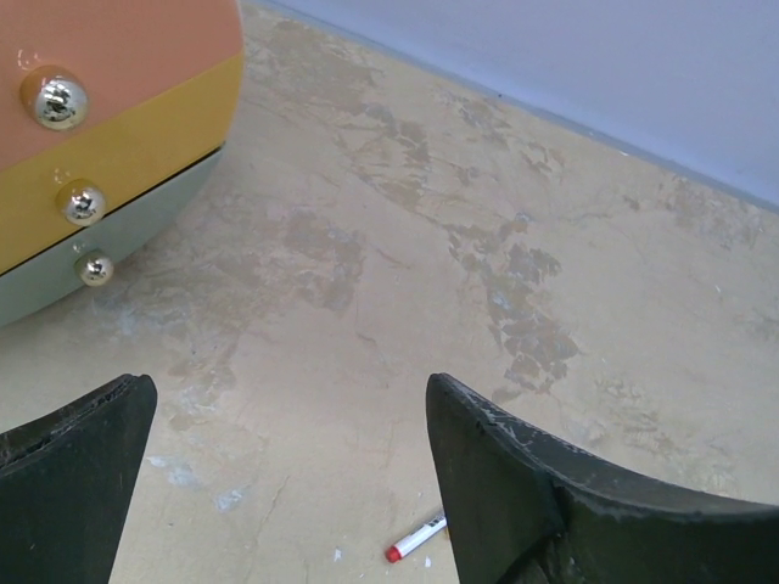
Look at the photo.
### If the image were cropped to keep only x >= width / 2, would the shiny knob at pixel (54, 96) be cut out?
yes

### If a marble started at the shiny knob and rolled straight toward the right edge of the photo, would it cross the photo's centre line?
yes

